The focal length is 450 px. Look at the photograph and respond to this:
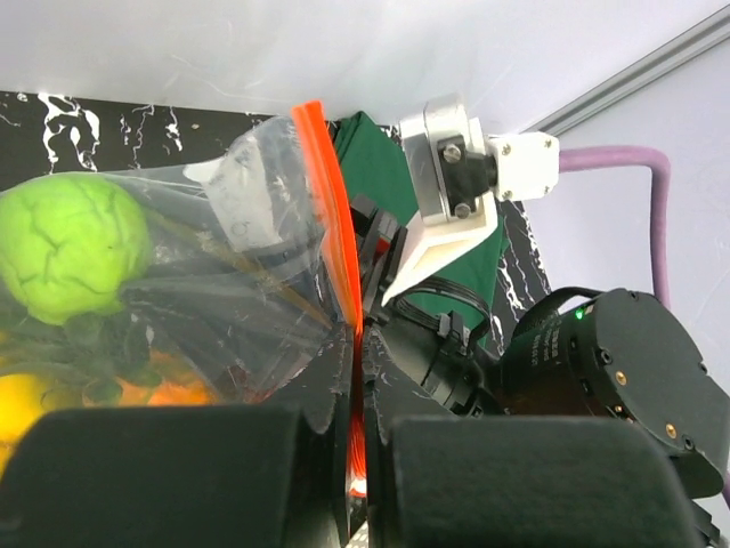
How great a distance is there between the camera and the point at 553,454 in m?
0.03

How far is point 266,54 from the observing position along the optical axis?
1.231 ft

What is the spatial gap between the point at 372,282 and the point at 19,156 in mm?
317

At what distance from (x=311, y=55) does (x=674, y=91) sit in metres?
0.48

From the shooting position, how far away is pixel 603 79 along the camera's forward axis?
0.61m

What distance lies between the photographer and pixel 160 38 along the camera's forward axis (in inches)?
12.84

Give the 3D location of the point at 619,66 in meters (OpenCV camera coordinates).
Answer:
(0.337, -0.282, 0.586)

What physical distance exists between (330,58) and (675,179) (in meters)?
0.48

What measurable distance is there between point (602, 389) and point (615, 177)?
1.965 feet

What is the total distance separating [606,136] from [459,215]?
60.5 centimetres

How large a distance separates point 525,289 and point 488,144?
21.15 inches

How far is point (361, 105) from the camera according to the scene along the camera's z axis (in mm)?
504

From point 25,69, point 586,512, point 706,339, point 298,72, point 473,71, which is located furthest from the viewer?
point 706,339

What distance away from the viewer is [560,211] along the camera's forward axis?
707mm

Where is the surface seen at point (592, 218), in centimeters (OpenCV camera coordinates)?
(34.3, -9.0, 67.1)

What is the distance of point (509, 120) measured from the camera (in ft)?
2.19

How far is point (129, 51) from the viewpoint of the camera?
0.33 meters

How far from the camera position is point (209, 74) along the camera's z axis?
1.252ft

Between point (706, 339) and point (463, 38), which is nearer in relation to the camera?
point (463, 38)

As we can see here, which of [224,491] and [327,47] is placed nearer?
[224,491]

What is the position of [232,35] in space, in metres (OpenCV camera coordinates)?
(-0.105, -0.189, 0.344)

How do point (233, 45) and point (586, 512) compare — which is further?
point (233, 45)

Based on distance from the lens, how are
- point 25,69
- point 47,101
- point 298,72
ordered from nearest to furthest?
point 25,69
point 47,101
point 298,72
